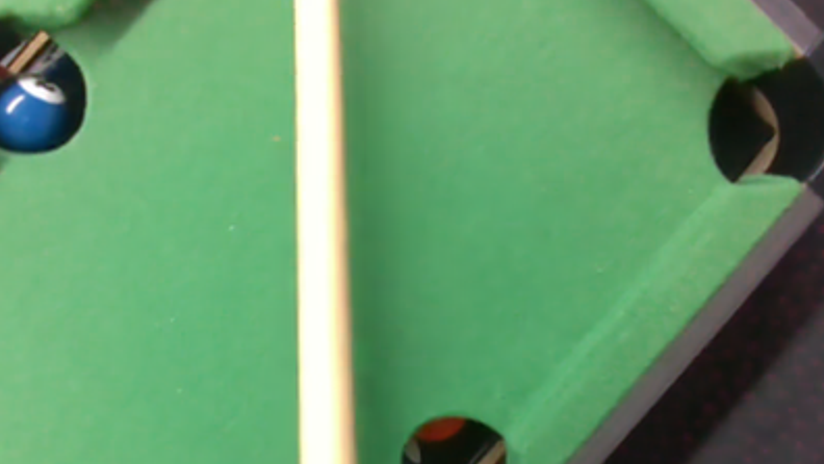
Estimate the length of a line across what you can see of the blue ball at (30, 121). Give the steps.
True size ≈ 2.3 cm
Opposite edges: (30, 75), (30, 150)
Apparent size = 150 - 75 = 75 px
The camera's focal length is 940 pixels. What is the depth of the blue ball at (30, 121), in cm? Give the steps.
Distance from the camera = focal length × true size / apparent size = 940 × 2.3 / 75 = 28.8 cm
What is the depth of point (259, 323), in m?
0.291
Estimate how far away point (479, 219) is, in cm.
29.6
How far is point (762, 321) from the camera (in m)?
0.363
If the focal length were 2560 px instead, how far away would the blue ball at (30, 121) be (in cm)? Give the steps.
Distance from the camera = focal length × true size / apparent size = 2560 × 2.3 / 75 = 78.5 cm
